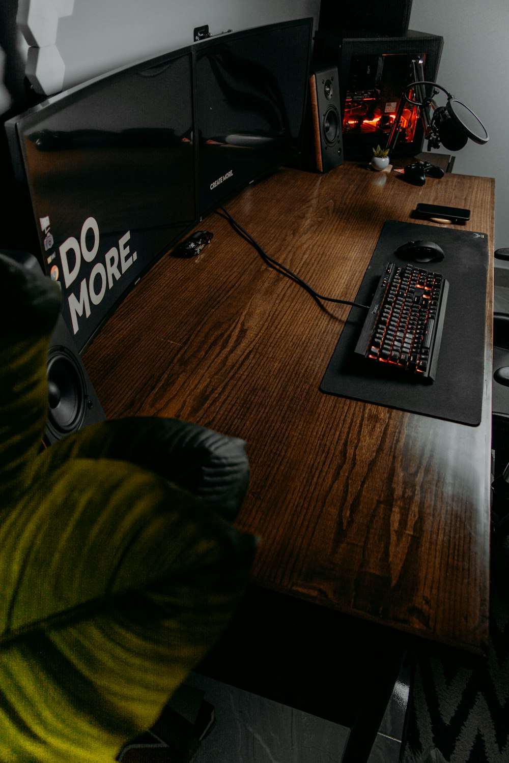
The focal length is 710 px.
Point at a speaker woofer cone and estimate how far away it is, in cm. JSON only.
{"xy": [65, 392], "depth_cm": 100.7}
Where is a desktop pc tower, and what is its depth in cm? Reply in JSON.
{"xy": [378, 86], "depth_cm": 211.5}
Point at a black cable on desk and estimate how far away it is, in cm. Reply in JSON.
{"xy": [280, 265], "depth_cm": 153.4}
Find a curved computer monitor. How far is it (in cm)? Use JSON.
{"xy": [108, 181], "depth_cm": 119.5}
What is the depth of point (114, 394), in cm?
118.9
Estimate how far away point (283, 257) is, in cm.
157.6
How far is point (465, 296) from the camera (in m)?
1.464
